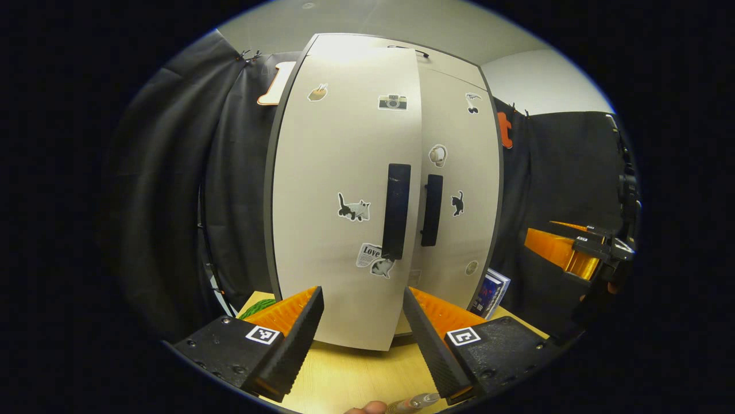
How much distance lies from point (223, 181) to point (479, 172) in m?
0.797

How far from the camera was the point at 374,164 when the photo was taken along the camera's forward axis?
227mm

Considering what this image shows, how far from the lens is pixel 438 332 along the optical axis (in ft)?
0.240

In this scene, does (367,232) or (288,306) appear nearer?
(288,306)

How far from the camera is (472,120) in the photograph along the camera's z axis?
27.2cm

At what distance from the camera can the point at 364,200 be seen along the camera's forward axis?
0.234 metres

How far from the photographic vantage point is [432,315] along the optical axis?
0.094 metres

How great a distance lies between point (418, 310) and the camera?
0.103m

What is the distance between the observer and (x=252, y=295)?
643 millimetres

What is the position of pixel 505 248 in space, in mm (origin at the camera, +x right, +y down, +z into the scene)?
(612, 190, 636)

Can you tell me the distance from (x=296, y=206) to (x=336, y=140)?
11.8 cm

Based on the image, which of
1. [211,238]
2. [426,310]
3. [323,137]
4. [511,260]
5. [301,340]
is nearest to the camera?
[301,340]

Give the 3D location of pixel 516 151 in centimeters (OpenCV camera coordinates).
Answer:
(67.8, -30.4, 59.0)

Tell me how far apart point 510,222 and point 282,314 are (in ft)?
2.861

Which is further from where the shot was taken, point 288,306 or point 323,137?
point 323,137

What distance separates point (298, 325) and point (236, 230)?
70.7 centimetres

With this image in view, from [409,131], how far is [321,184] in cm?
14.1

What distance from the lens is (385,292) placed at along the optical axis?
244 mm

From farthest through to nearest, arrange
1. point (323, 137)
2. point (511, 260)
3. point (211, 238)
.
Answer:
point (511, 260) → point (211, 238) → point (323, 137)

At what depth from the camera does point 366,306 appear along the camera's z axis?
0.251 metres

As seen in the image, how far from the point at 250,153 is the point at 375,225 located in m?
0.634

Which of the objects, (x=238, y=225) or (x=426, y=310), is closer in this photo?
(x=426, y=310)

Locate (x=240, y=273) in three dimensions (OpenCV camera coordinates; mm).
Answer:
(-548, 309, 613)
